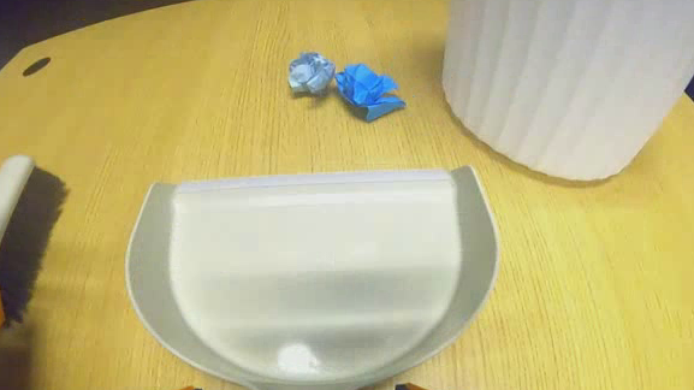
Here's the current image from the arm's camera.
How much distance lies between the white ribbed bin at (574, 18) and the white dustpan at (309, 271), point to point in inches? 8.6in
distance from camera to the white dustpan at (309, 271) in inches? 8.4in
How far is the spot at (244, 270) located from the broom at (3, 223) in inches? 6.7in
